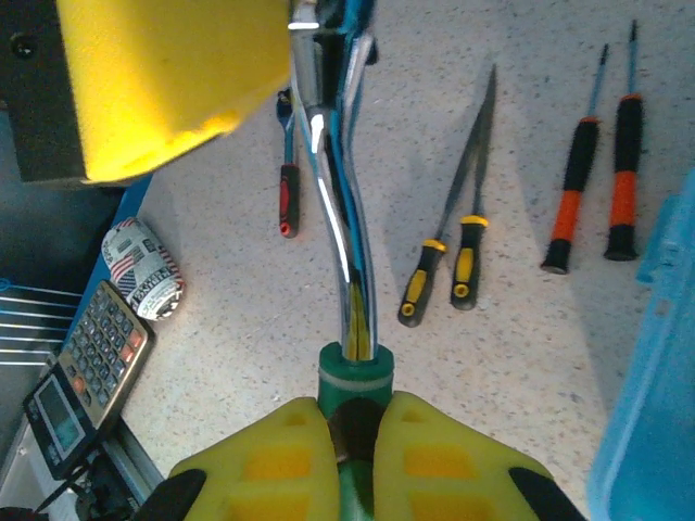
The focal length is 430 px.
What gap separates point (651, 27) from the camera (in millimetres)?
248

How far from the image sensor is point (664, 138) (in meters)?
0.232

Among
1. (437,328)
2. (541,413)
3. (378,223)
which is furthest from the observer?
(378,223)

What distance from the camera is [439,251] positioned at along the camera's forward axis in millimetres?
285

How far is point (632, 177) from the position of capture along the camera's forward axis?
22.9 cm

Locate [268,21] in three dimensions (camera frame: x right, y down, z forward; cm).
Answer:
(-1.9, -5.8, 10.1)

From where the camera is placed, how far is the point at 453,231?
292 mm

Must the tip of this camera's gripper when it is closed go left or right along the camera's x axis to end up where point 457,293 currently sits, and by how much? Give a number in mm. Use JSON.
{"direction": "right", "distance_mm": 67}

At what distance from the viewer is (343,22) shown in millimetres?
65

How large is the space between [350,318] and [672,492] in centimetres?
21.1

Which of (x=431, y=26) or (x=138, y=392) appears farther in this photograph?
(x=138, y=392)

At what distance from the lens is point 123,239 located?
0.489 metres

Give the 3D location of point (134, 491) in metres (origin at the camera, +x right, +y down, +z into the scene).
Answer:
(-0.218, 0.229, 0.426)

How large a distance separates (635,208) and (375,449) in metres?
0.233

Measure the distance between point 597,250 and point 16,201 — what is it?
0.617 m

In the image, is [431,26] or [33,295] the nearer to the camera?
[431,26]

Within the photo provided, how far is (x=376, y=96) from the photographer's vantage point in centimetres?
35.8

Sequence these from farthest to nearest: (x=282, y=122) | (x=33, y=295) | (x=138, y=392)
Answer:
(x=33, y=295)
(x=138, y=392)
(x=282, y=122)

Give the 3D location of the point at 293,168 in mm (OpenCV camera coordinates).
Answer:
(-49, -85, 378)

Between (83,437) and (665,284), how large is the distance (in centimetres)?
54.0

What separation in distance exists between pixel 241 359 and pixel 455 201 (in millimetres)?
231

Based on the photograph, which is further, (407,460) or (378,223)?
(378,223)

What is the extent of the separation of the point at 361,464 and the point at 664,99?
0.272 metres

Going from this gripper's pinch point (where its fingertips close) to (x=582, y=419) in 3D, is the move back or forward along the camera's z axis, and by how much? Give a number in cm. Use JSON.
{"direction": "forward", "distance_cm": 13.4}

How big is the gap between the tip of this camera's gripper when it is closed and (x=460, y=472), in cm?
3.2

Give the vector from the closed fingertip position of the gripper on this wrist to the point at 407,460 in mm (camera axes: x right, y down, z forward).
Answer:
(8, -3, -24)

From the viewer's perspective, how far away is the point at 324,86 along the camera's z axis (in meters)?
0.068
